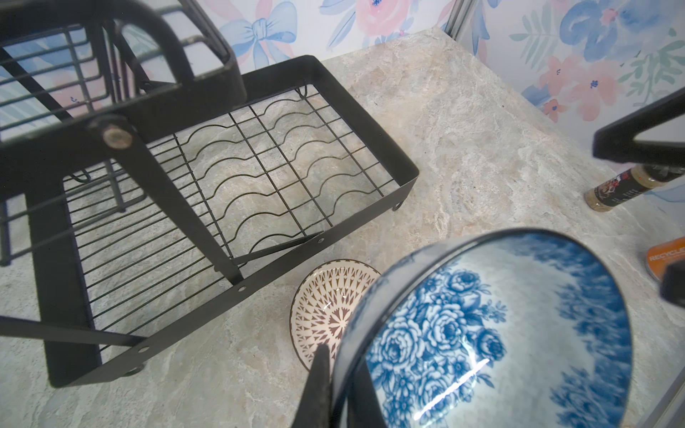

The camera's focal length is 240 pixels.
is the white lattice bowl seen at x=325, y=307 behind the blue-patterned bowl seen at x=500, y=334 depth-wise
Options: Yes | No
Yes
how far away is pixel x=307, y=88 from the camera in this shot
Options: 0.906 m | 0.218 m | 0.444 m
0.444 m
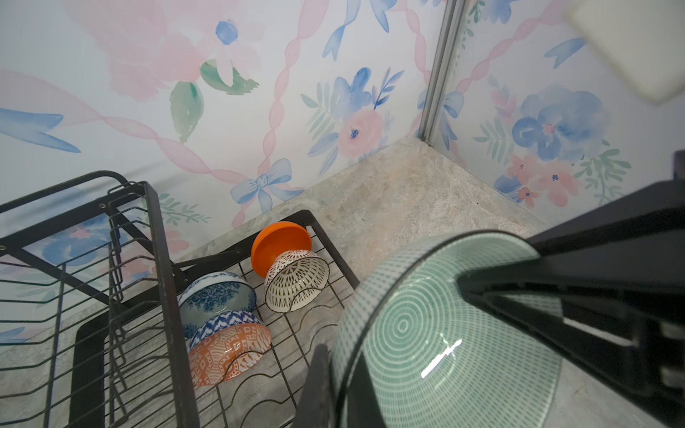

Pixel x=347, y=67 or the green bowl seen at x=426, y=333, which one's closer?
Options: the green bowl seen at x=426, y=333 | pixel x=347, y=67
the green bowl seen at x=426, y=333
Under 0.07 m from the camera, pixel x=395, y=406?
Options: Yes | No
No
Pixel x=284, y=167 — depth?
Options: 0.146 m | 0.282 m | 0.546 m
0.546 m
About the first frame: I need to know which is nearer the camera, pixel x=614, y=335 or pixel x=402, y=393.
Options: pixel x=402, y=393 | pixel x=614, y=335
pixel x=614, y=335
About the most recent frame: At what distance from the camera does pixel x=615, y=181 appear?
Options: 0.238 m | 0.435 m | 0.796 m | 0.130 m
0.435 m
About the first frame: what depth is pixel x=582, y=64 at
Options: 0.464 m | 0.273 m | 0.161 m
0.464 m
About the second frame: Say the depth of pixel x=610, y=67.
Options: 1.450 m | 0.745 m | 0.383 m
0.383 m
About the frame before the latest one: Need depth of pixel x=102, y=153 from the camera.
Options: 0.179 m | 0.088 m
0.088 m
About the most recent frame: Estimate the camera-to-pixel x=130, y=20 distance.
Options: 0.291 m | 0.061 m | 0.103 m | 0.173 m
0.291 m
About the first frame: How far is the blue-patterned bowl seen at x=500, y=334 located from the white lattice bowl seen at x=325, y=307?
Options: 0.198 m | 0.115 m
0.198 m
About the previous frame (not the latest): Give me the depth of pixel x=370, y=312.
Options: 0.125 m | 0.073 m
0.073 m
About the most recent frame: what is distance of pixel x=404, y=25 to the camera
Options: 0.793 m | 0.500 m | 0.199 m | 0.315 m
0.500 m
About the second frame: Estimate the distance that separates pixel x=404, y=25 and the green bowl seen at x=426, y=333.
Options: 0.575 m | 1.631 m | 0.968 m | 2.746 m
0.575 m
